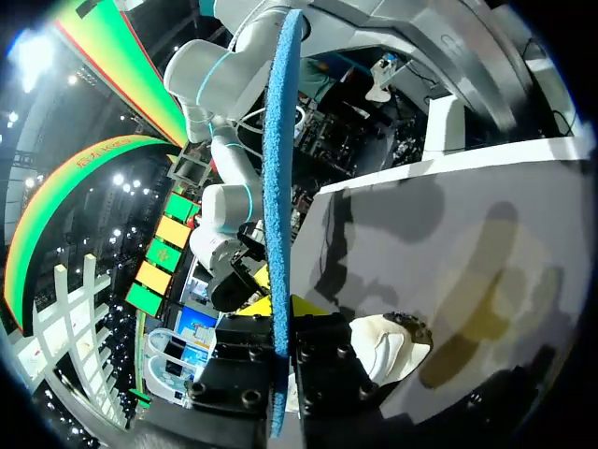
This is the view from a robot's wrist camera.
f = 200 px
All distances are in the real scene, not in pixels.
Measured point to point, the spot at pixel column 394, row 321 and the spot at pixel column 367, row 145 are 2.68 m apart.
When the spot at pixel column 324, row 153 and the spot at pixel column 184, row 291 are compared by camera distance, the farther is the spot at pixel column 184, row 291.
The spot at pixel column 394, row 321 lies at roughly 0.20 m from the camera.
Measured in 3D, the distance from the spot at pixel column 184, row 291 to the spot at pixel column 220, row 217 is 6.56 m.
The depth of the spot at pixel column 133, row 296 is 4.81 m.
